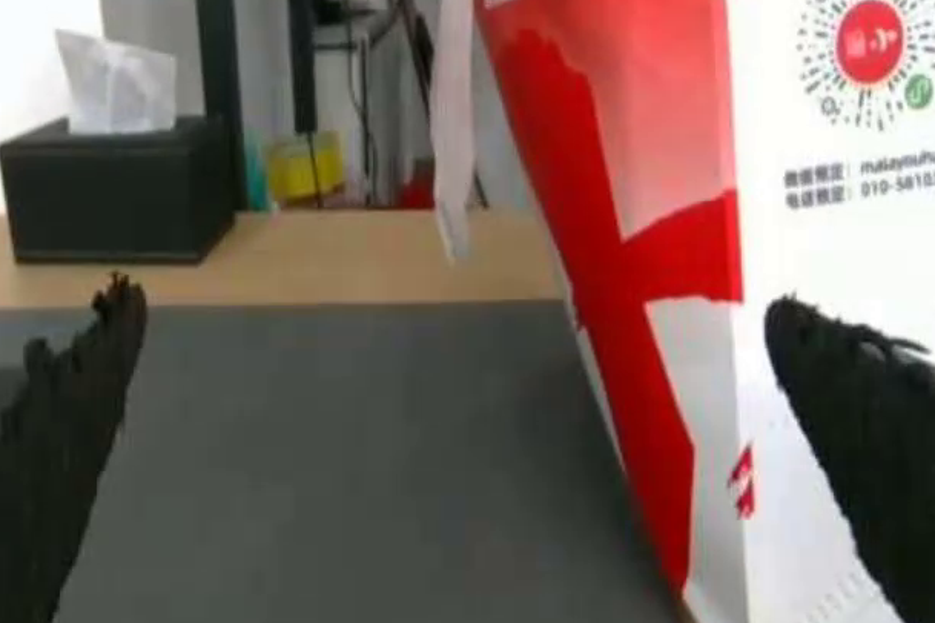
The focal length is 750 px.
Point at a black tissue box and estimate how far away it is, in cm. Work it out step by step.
Position in the image: (92, 198)
Edges: (5, 193), (234, 190)
Apparent span = sqrt((234 - 5)^2 + (193 - 190)^2) = 229 px
Actual span: about 22.9 cm
Distance from the camera = focal length * actual span / apparent span = 750 * 22.9 / 229 = 75.0 cm
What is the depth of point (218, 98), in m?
0.99
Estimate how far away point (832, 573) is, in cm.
29.0
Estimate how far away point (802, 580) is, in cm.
29.3
